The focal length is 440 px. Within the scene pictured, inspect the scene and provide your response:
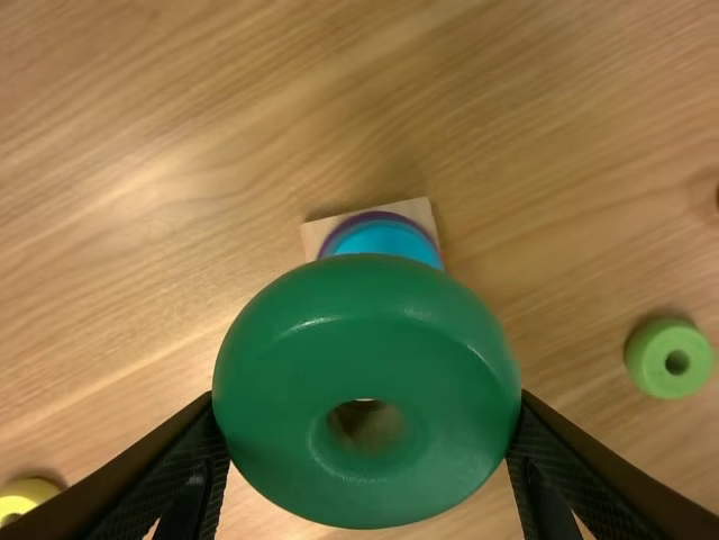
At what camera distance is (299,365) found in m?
0.08

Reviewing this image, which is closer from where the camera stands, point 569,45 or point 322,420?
point 322,420

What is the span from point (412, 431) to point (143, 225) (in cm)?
26.6

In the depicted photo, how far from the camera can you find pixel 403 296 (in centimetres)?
7.6

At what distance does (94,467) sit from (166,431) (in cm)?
30.3

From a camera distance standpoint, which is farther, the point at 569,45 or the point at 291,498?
the point at 569,45

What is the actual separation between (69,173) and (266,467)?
11.26 inches

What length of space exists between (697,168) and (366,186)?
0.748 feet

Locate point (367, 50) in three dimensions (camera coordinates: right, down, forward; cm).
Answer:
(0.3, -14.3, 28.7)

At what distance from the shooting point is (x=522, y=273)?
0.990ft

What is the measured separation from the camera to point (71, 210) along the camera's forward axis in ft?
0.95

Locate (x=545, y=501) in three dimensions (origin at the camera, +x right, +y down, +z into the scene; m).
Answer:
(0.027, 0.034, 0.064)

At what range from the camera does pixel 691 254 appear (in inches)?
11.98

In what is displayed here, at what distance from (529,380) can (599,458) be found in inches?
10.37

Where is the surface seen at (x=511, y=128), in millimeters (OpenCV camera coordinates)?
(99, -93, 294)

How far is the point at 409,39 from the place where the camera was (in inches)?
11.30

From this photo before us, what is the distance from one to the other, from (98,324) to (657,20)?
0.43 m

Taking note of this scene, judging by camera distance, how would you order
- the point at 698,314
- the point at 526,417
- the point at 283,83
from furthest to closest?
1. the point at 698,314
2. the point at 283,83
3. the point at 526,417

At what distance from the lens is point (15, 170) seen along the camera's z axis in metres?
0.29

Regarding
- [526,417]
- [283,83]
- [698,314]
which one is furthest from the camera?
[698,314]

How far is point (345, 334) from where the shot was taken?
0.245ft

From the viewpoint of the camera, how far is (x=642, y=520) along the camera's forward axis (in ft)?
0.17

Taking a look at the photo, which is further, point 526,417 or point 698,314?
point 698,314
